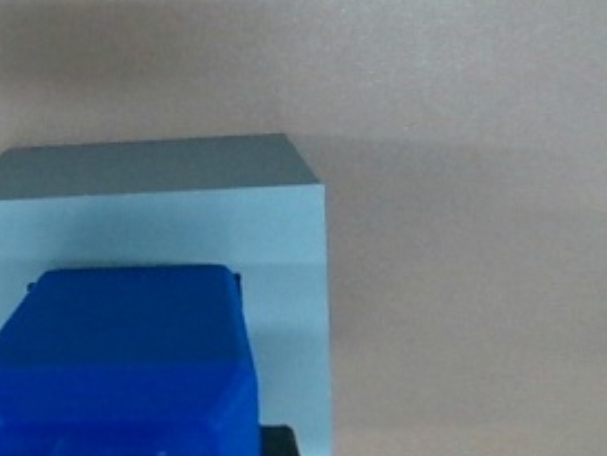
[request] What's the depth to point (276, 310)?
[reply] Around 8.2 in.
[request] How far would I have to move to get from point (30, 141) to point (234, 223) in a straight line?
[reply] Around 3.9 in.
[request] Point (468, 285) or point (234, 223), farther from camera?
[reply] Point (468, 285).
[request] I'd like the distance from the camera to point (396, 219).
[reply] Around 11.3 in.
